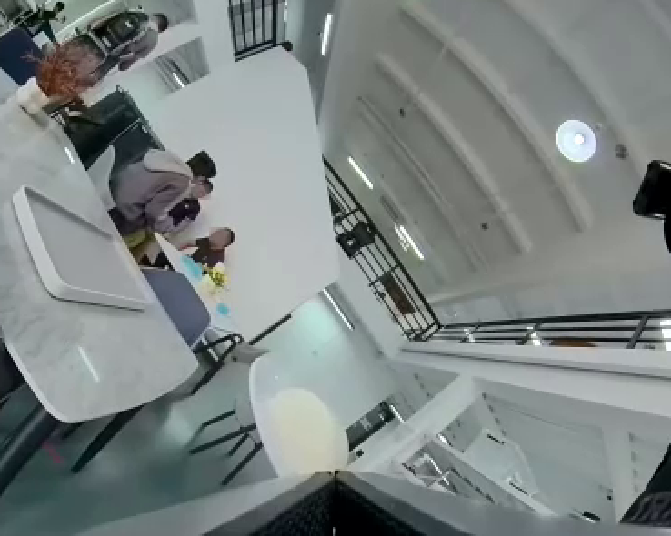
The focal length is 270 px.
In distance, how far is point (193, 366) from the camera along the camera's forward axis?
725 millimetres

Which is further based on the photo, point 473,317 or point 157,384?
point 473,317

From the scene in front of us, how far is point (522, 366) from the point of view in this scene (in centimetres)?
212.7

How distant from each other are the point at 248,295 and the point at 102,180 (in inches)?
82.65

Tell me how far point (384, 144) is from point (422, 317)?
3930 mm

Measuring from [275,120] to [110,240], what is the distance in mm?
3737

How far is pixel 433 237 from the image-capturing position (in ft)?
20.506

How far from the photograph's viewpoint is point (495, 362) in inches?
97.67

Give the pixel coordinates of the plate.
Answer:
(295, 422)

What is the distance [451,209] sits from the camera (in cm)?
557.2

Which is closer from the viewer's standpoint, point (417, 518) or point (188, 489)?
point (417, 518)

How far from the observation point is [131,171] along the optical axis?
1.507 metres

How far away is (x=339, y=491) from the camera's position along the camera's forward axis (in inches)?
3.19

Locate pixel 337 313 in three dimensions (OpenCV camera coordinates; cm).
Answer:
(3.6, 84.5, 510.2)

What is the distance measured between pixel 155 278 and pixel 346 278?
13.034ft

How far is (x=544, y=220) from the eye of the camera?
4.092m

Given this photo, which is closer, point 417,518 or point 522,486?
point 417,518

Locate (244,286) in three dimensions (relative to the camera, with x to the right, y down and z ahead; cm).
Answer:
(-109.0, 19.5, 321.8)
